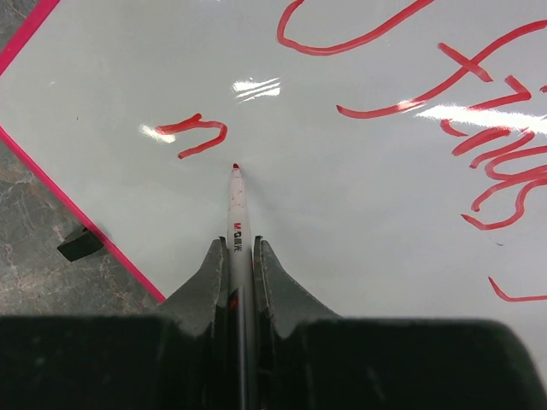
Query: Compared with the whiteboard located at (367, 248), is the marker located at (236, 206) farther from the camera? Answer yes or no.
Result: No
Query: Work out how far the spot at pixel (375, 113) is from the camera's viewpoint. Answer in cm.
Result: 16.5
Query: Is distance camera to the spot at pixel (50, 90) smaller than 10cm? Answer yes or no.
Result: No
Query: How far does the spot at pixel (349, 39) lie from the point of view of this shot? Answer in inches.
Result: 6.0
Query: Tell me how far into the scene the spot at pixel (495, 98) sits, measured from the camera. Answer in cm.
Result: 15.6
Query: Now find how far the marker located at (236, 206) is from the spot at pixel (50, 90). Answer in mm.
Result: 115
